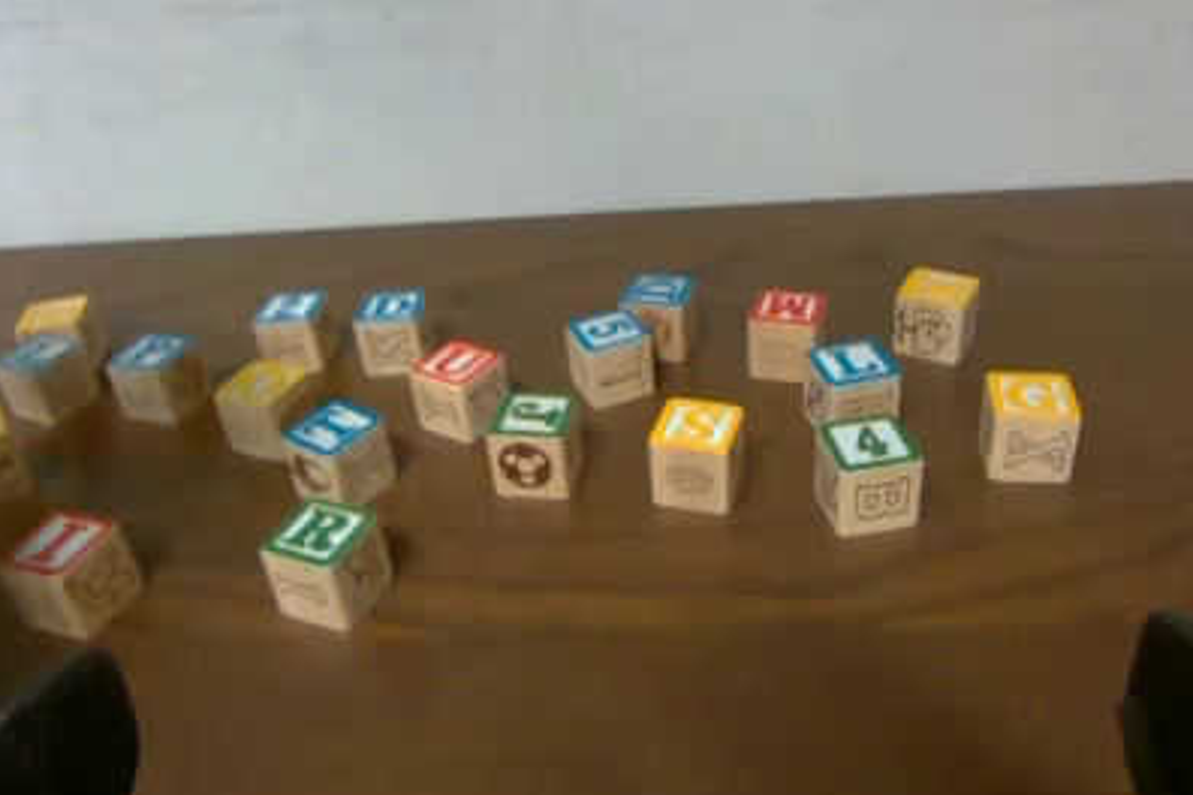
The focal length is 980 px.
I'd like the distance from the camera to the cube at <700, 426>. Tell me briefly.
The z-distance from the camera to the cube at <700, 426> is 14.3 inches.
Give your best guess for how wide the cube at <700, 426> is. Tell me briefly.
The real width of the cube at <700, 426> is roughly 1.3 inches.
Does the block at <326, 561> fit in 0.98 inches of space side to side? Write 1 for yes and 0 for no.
0
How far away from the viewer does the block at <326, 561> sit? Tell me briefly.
Along the camera's viewing axis, the block at <326, 561> is 12.5 inches out.
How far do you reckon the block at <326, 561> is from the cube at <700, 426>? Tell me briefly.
The distance of the block at <326, 561> from the cube at <700, 426> is about 5.5 inches.
